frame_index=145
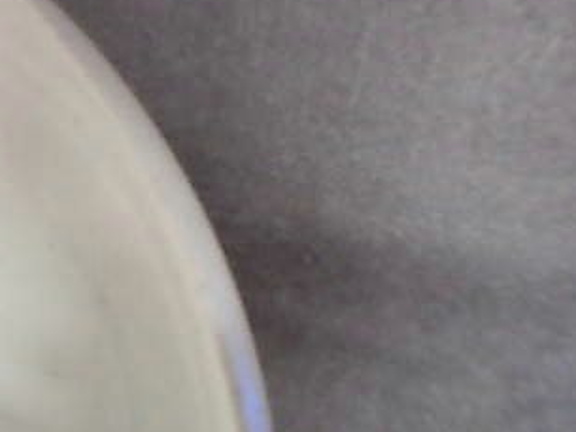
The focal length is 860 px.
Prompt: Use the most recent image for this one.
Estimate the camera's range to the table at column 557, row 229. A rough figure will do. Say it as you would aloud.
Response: Two hundred fifty-three millimetres.

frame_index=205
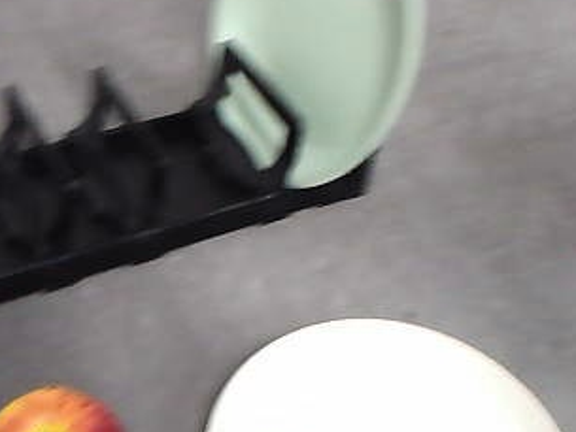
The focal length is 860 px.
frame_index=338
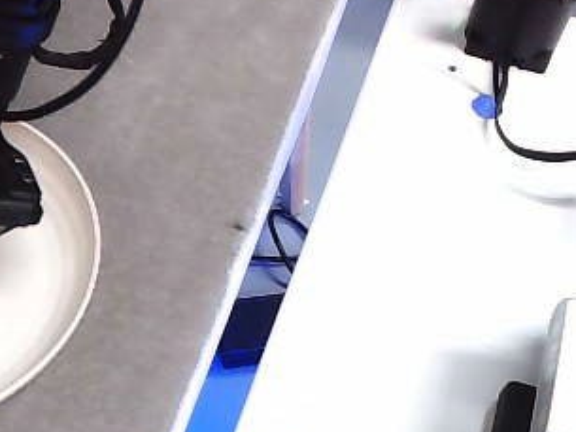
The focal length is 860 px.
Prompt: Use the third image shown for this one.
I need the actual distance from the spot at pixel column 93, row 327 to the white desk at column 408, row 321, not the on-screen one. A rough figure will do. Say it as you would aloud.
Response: One hundred sixty-eight millimetres.

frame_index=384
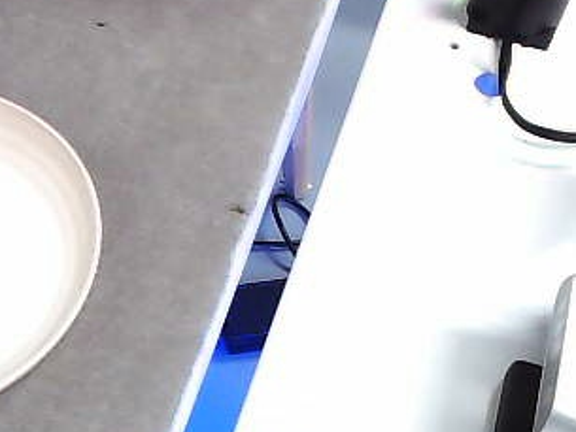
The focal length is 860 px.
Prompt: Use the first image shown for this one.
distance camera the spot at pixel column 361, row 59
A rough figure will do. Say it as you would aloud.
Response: Two hundred seventy-six millimetres.

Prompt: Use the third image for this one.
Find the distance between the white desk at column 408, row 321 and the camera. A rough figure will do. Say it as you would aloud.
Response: Four hundred sixty-four millimetres.

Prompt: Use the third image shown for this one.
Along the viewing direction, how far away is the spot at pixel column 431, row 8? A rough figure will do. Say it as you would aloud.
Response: Six hundred four millimetres.

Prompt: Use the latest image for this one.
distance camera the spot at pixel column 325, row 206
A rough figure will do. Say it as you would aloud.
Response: Four hundred eighty-nine millimetres.

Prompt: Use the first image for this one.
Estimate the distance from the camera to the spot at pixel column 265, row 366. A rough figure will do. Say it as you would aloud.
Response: Two hundred seventy-three millimetres.

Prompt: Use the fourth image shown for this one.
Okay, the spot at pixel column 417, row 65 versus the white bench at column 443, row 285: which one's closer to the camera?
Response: The white bench at column 443, row 285.

